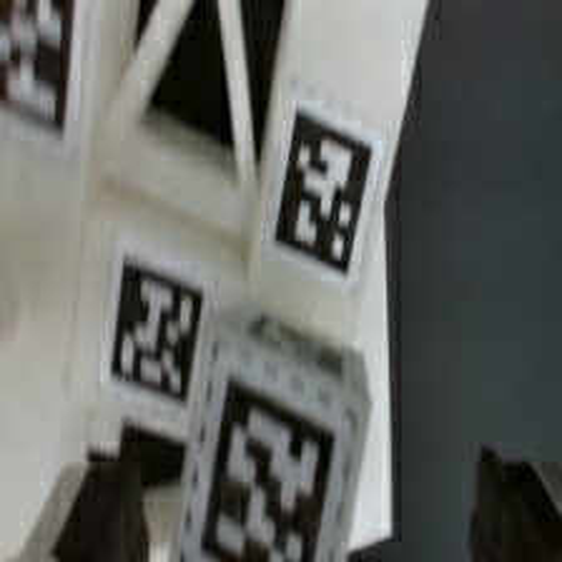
Is the spot at pixel 38,252 or the spot at pixel 525,299 the nearer one?
Answer:
I'd say the spot at pixel 38,252.
How far away from the viewer does the spot at pixel 282,415 sit? Measure in inches.
Answer:
Around 3.0 inches.
How far is the spot at pixel 86,186 from me, looking through this camera? Measure in inches.
Answer:
The depth is 4.0 inches.
Distance between the spot at pixel 460,101 and the spot at pixel 38,252 please
Measure in inches.
Answer:
Around 7.2 inches, point to point.
From where the camera is, is the spot at pixel 460,101 the more distant one compared to the spot at pixel 259,299? Answer yes or no.
Answer:
Yes.
